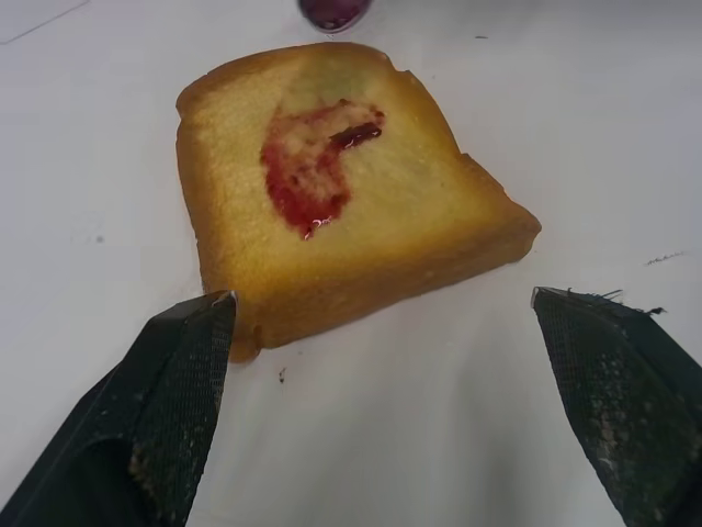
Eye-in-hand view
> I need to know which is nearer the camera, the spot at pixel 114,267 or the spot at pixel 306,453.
The spot at pixel 306,453.
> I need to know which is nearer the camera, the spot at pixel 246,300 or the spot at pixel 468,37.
The spot at pixel 246,300.
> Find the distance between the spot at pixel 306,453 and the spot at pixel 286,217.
Around 7.5cm.
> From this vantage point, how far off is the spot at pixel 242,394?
Around 13.4cm.
